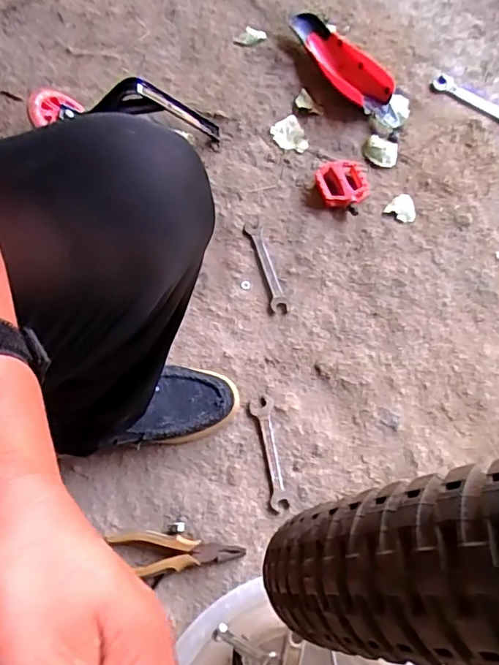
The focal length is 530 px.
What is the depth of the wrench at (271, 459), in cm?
71.2
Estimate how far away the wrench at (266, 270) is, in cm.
80.9
